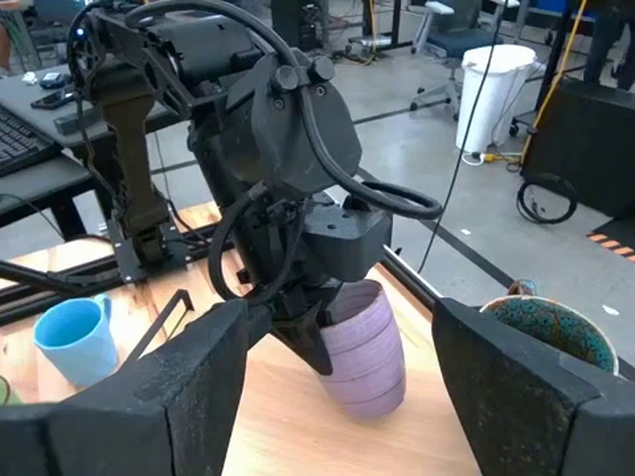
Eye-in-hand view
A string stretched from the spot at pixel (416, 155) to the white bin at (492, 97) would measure 0.59 m.
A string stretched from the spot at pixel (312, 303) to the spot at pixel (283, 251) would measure 0.05 m.
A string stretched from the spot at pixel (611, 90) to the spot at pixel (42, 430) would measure 2.82 m.
